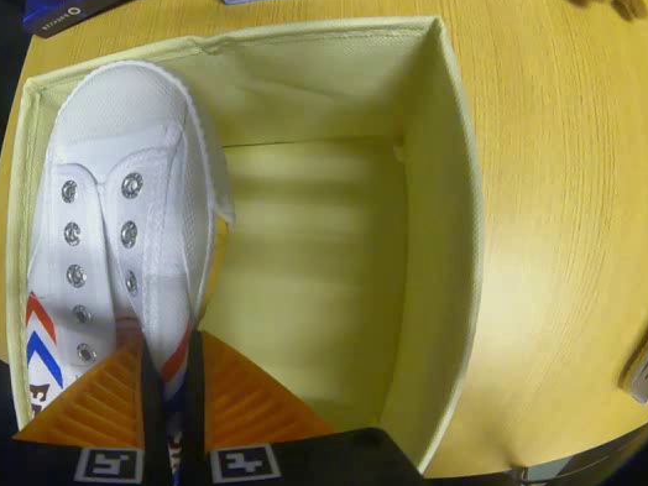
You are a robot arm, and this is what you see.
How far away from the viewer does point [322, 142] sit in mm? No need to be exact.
301 millimetres.
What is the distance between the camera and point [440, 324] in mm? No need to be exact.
177 millimetres.
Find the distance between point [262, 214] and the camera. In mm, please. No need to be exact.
315 millimetres.
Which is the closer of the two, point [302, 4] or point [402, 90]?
Point [402, 90].
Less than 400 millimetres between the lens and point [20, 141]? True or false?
True.
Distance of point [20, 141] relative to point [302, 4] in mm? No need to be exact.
284 millimetres.
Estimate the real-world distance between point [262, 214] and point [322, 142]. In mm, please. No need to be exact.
78 millimetres.
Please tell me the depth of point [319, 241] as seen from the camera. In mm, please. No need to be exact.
309 millimetres.
